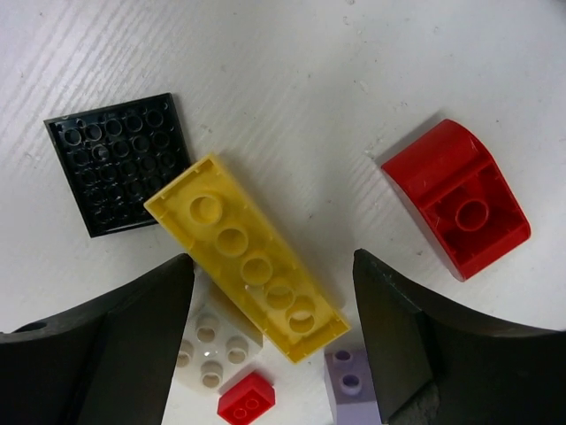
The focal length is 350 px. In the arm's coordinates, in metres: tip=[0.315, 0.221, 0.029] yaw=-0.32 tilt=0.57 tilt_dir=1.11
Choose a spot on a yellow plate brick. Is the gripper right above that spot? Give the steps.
Yellow plate brick: at (203, 207)
Spot straight below the gripper: (272, 260)
Error right in the picture ≈ -0.026 m
Error up in the picture ≈ 0.026 m
Picture right, in the arm's axes = (cos(yaw), sin(yaw)) = (cos(-0.32), sin(-0.32)) = (0.949, -0.315)
Picture up, in the arm's axes = (-sin(yaw), cos(yaw)) = (0.315, 0.949)
Move = error right * picture right + error up * picture up = -0.026 * (0.949, -0.315) + 0.026 * (0.315, 0.949) = (-0.016, 0.033) m
Target = tip + move = (0.315, 0.221) + (-0.016, 0.033) = (0.299, 0.254) m
Distance to move = sqrt((-0.016)^2 + 0.033^2) = 0.037 m
Lined up (within 0.02 m)? 0.037 >= 0.02, so no
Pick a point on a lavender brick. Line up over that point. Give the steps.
Lavender brick: at (348, 380)
Spot straight below the gripper: (272, 260)
Error right in the picture ≈ 0.031 m
Error up in the picture ≈ -0.052 m
Picture right, in the arm's axes = (cos(yaw), sin(yaw)) = (cos(-0.32), sin(-0.32)) = (0.949, -0.315)
Picture up, in the arm's axes = (-sin(yaw), cos(yaw)) = (0.315, 0.949)
Move = error right * picture right + error up * picture up = 0.031 * (0.949, -0.315) + (-0.052) * (0.315, 0.949) = (0.013, -0.059) m
Target = tip + move = (0.315, 0.221) + (0.013, -0.059) = (0.328, 0.162) m
Distance to move = sqrt(0.013^2 + (-0.059)^2) = 0.060 m
Lined up to begin with (within 0.02 m)? 0.060 >= 0.02, so no
